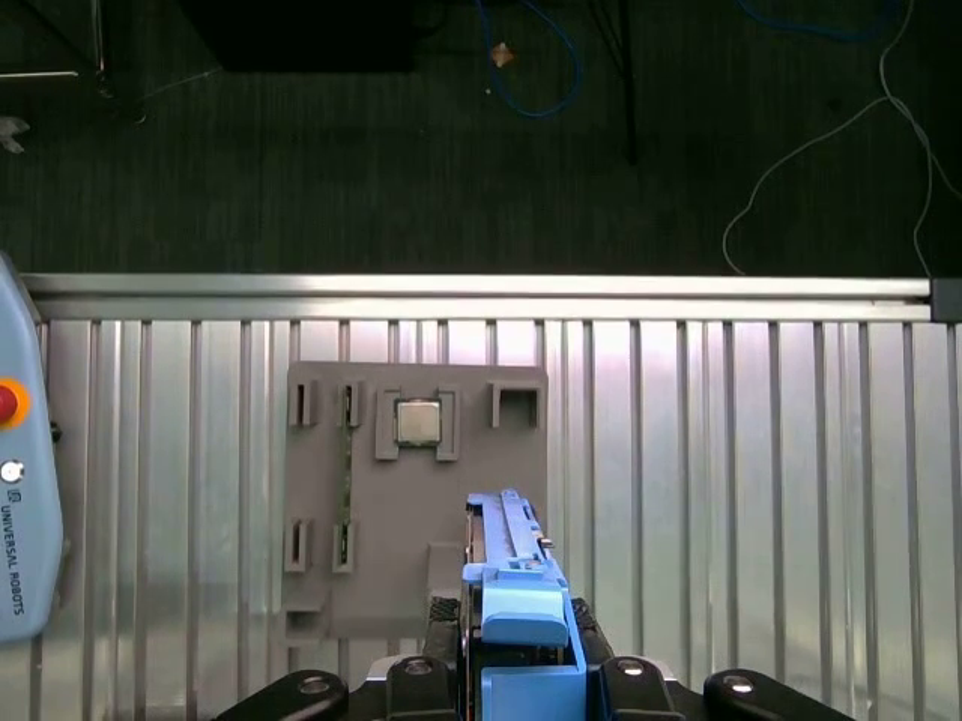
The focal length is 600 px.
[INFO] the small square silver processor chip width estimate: 1.4 in.
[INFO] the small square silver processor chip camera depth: 18.0 in.
